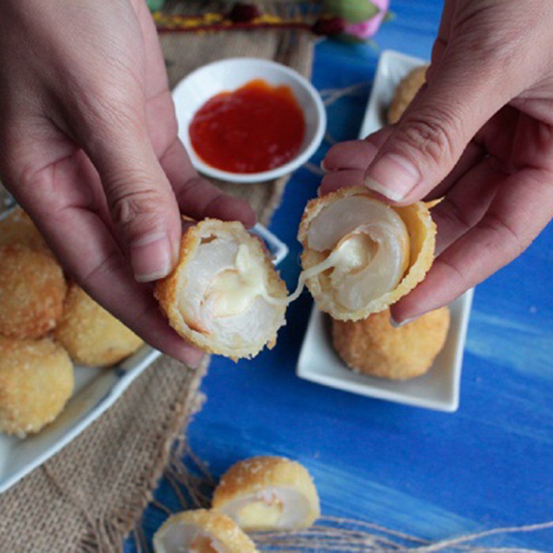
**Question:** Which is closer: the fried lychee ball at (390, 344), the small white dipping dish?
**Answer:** the fried lychee ball

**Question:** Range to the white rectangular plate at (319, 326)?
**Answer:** approximately 38.5cm

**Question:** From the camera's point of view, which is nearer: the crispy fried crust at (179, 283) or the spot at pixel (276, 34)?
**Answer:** the crispy fried crust at (179, 283)

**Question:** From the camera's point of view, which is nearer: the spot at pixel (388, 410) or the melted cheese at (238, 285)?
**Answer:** the melted cheese at (238, 285)

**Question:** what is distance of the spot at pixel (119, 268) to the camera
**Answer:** approximately 32.3cm

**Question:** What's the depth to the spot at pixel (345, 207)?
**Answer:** approximately 29.6cm

